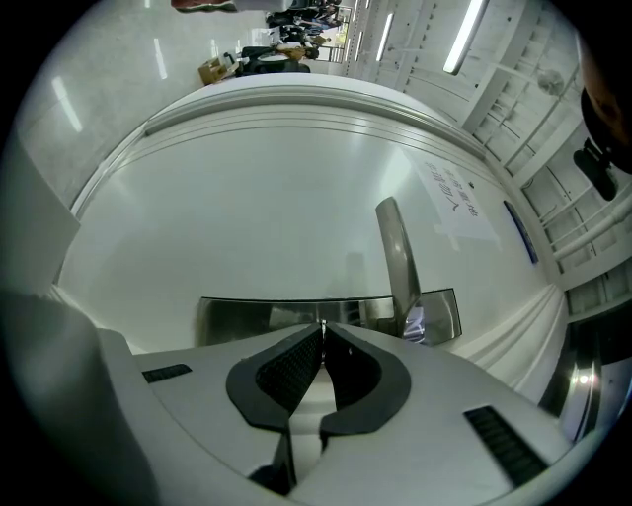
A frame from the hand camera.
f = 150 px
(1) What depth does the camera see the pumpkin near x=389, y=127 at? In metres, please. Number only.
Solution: Pumpkin not visible.
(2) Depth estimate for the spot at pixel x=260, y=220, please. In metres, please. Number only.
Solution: 0.193
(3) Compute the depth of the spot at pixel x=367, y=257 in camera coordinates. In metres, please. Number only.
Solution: 0.187
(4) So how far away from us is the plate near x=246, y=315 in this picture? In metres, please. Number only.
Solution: 0.136
